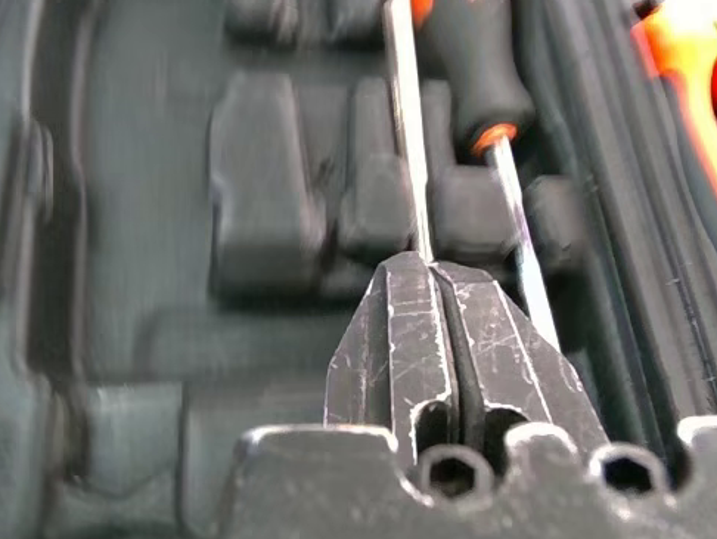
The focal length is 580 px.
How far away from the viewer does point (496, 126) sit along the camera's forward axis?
0.472ft

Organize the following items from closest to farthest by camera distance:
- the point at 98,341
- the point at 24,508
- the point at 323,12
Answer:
the point at 24,508 → the point at 98,341 → the point at 323,12

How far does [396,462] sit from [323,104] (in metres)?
0.120

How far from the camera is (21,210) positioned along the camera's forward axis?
12.1 cm

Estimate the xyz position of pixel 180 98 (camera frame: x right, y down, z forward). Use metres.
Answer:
(-0.047, -0.046, 0.158)

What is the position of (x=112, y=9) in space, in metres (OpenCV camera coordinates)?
(-0.069, -0.074, 0.168)

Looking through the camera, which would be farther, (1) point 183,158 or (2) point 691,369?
(1) point 183,158

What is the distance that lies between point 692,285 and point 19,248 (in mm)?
141

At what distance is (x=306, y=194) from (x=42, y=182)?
56 mm

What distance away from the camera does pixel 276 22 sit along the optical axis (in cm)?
15.8

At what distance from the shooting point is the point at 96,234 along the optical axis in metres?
0.140

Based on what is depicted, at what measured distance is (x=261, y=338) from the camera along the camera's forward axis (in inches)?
5.17

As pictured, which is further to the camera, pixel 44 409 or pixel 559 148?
pixel 559 148

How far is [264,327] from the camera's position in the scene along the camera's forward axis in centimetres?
13.2

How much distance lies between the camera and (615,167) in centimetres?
13.5

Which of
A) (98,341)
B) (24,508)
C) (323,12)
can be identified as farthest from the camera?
(323,12)

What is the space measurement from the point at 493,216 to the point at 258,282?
54 mm

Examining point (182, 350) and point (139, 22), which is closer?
point (182, 350)

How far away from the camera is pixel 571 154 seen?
139 millimetres

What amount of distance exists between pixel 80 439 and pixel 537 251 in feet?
0.336

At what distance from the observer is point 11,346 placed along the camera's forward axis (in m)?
0.112

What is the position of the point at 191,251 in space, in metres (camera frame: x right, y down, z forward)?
(-0.039, -0.004, 0.140)

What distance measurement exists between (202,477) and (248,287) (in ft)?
0.128
